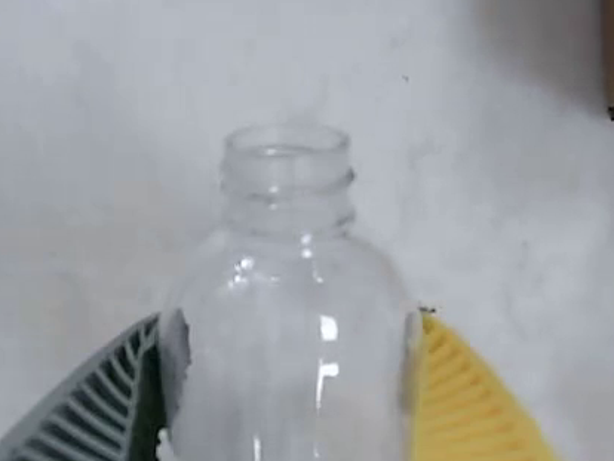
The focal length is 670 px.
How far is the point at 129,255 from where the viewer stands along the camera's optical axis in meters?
0.190

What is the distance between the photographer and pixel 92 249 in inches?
7.49

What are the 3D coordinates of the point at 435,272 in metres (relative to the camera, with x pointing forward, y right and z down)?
(0.185, 0.035, 0.011)

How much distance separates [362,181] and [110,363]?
0.321 feet

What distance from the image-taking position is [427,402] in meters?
0.107

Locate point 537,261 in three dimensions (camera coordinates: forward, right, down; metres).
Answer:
(0.184, 0.061, 0.008)

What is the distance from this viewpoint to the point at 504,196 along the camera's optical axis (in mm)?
186

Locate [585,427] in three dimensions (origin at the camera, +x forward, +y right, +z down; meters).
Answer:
(0.181, 0.072, 0.051)

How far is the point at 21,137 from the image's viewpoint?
0.193 metres

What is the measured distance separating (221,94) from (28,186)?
2.48 inches

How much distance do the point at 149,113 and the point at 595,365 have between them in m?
0.140

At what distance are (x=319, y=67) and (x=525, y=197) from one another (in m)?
0.067

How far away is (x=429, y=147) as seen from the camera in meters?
0.187

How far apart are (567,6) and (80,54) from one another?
0.137 meters

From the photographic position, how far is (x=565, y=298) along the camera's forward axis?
183 millimetres

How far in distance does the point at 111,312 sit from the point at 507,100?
12.5 cm

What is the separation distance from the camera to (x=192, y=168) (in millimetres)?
190

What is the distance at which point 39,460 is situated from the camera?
8.8cm
